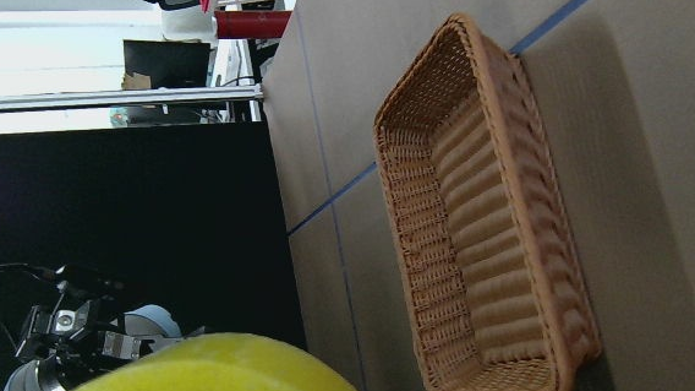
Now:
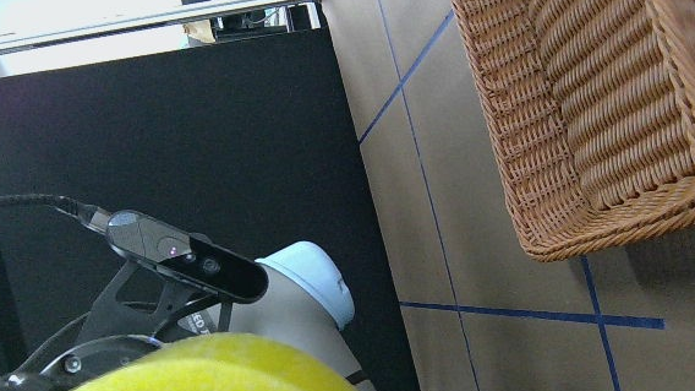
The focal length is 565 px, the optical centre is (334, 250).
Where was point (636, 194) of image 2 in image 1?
[515, 359]
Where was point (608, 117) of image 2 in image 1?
[495, 292]
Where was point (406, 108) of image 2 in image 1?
[335, 221]
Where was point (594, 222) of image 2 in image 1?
[482, 376]
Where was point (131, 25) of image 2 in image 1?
[78, 102]
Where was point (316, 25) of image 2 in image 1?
[256, 118]
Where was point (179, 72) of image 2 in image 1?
[120, 152]
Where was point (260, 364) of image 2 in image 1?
on the gripper
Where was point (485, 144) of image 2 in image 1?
[401, 275]
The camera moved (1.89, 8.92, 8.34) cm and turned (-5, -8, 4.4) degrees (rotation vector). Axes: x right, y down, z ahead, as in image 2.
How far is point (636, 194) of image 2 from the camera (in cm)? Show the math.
Match in image 1: (515, 359)
Lens distortion: small
Corrected for the turn = (515, 359) rotated by (5, 8, -4.4) degrees = (610, 295)
Parallax in y = 295 - 194 = 101 px
Pixels from centre = 295 - 250 = 45 px
Depth = (focal length · move down - pixels from centre · move ahead) / parallax = (565 · 8.92 - 45 · 8.34) / 101 = (5039.8 - 375.3) / 101 = 4664.5 / 101 = 46.2 cm
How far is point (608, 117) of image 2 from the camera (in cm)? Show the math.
Match in image 1: (495, 292)
Lens distortion: small
Corrected for the turn = (495, 292) rotated by (5, 8, -4.4) degrees = (585, 227)
Parallax in y = 227 - 117 = 110 px
Pixels from centre = 227 - 250 = -23 px
Depth = (focal length · move down - pixels from centre · move ahead) / parallax = (565 · 8.92 - (-23) · 8.34) / 110 = (5039.8 - (-191.82)) / 110 = 5231.62 / 110 = 47.6 cm
